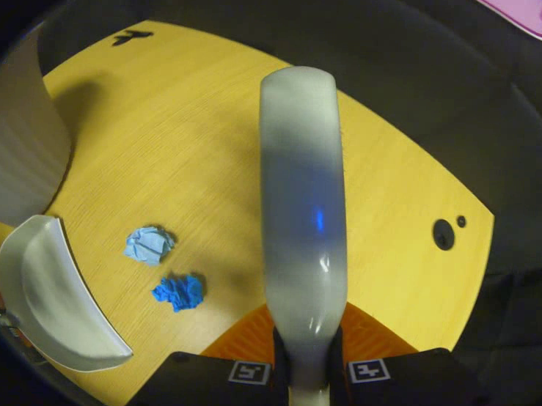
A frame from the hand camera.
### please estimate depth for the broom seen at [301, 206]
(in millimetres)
80 mm

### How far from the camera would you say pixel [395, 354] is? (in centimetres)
6.2 cm

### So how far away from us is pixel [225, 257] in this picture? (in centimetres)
23.0 cm

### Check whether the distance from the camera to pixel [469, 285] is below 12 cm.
No

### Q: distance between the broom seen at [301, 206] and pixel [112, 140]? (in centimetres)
30.1 cm

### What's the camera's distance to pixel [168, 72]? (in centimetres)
31.7 cm

